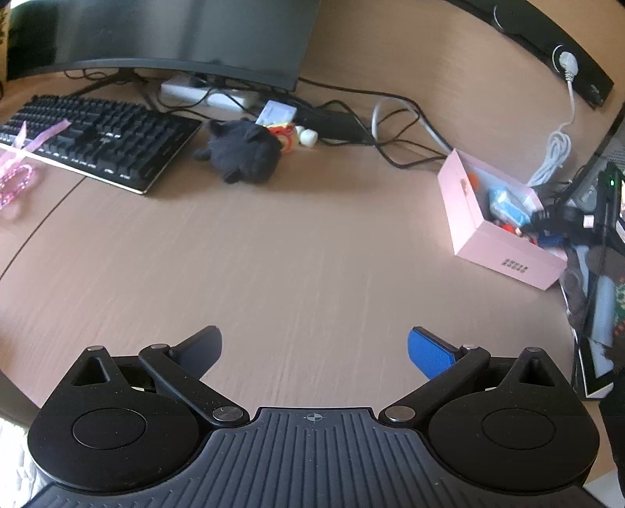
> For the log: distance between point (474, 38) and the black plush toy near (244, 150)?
Around 0.42m.
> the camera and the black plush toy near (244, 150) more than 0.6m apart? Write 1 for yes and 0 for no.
0
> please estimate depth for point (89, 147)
I'd say 0.27m.
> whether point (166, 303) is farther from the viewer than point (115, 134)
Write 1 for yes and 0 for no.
0
